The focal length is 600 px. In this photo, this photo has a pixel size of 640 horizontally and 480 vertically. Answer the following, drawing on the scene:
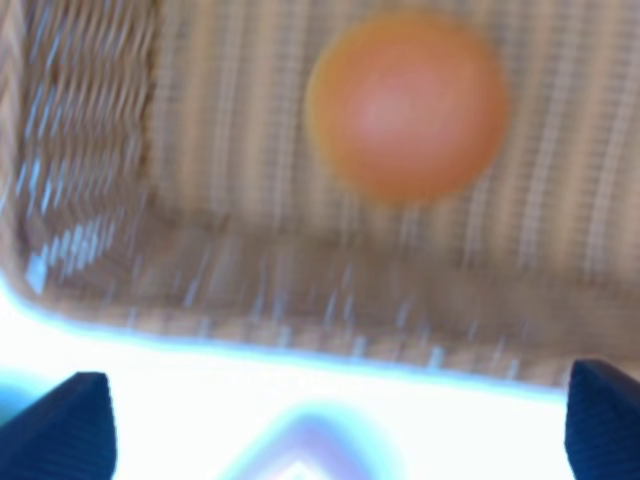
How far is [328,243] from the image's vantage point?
9.30 inches

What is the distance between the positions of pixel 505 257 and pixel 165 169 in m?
0.138

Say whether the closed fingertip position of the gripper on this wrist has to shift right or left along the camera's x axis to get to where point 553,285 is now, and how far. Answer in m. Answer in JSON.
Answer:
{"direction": "right", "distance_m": 0.086}

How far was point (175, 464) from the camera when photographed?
0.270 meters

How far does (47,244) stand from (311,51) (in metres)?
0.116

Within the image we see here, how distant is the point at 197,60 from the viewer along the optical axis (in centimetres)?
22.8

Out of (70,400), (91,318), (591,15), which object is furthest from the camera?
(591,15)

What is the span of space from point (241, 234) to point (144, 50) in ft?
0.251

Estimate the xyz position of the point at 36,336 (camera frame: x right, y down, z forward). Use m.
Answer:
(-0.121, 0.039, 0.261)

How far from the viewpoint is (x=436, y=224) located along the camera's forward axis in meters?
0.238

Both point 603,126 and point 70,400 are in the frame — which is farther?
point 603,126

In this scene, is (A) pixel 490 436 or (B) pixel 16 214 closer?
(B) pixel 16 214

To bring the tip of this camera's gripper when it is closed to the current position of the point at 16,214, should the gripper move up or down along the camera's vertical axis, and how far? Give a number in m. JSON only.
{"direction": "up", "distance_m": 0.040}

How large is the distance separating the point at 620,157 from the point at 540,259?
0.159ft

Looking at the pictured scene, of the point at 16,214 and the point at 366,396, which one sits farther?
the point at 366,396

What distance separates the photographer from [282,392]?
10.54 inches

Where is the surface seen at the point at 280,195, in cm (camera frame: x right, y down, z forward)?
(-1.5, -1.9, 23.6)

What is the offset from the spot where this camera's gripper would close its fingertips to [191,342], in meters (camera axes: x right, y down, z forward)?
(-0.043, -0.001, 0.060)

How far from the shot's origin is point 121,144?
224 millimetres

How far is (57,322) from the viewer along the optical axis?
0.590 ft

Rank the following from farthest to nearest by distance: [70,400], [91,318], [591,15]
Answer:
[591,15] → [91,318] → [70,400]

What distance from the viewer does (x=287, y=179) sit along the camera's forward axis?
0.235m

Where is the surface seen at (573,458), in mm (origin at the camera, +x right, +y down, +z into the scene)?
(49, 41, 117)

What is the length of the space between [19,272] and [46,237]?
1.4 centimetres

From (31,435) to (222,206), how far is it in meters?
0.152

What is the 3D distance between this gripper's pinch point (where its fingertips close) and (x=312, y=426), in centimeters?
15.7

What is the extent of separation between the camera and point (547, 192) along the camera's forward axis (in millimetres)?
235
